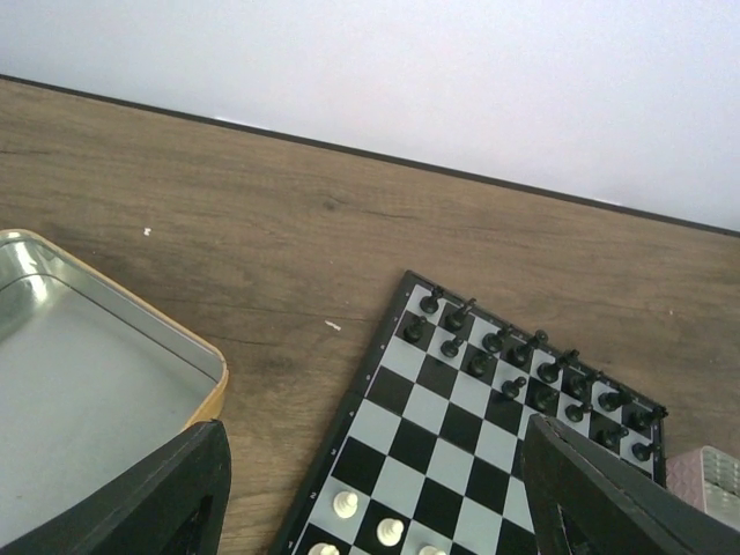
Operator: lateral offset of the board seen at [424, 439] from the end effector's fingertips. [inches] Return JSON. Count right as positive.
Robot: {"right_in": 1.5}
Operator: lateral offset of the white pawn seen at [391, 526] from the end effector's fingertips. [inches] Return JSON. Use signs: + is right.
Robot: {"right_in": 0.4}
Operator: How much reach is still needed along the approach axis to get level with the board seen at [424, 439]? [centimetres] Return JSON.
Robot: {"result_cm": 18.9}
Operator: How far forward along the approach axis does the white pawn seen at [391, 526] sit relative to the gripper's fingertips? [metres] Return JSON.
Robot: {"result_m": 0.128}
